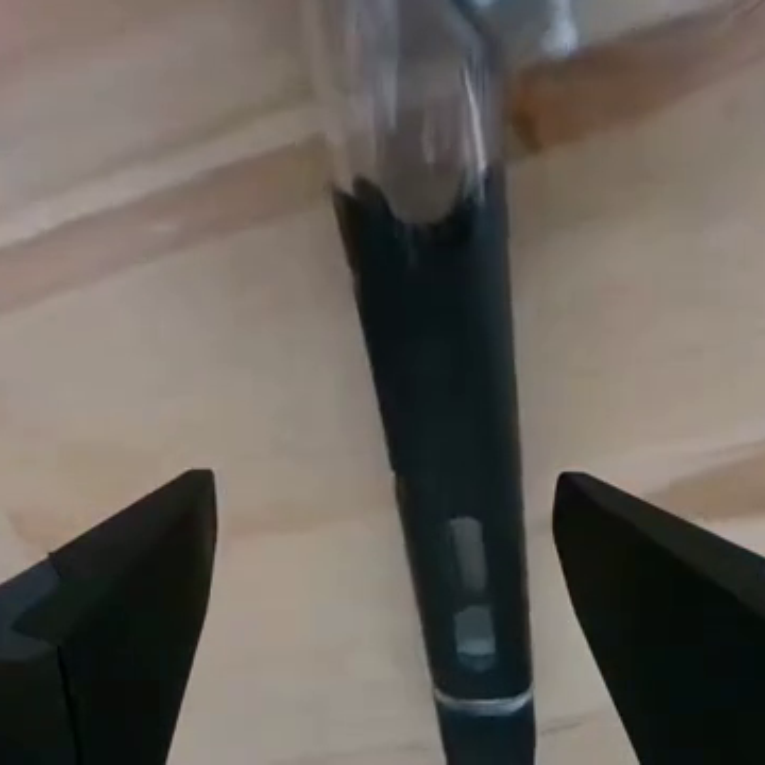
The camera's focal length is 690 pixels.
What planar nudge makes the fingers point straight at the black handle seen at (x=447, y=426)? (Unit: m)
right: 0.011 m / up: 0.005 m
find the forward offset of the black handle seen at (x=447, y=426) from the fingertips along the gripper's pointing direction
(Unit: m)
0.021 m
